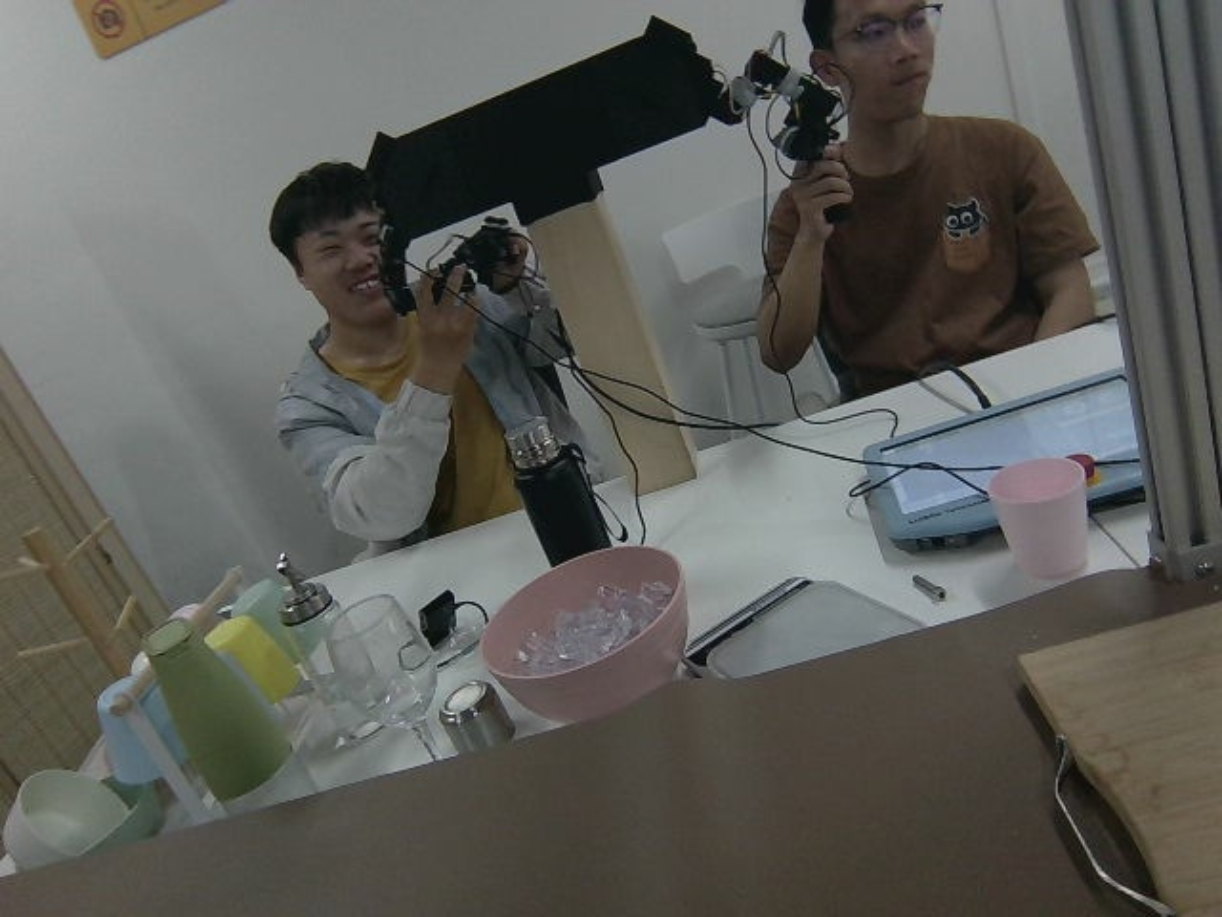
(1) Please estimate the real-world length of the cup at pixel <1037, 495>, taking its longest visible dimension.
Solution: Around 102 mm.
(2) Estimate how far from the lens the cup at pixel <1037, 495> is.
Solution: Around 765 mm.
